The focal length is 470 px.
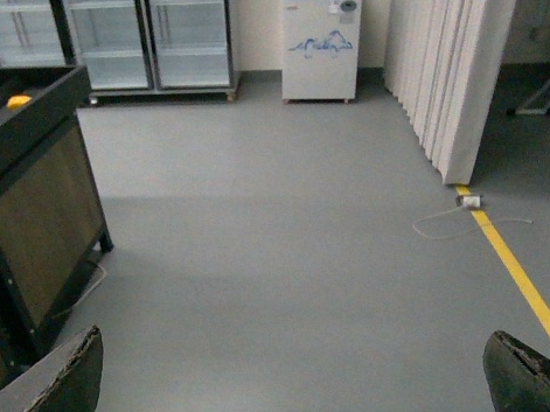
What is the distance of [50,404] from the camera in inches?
2.88

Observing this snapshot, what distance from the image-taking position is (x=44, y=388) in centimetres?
7.3

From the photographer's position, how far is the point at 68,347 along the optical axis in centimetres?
8.5

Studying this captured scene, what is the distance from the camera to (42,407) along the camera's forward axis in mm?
71

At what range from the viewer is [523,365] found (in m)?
0.087

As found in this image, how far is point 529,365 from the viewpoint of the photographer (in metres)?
0.086
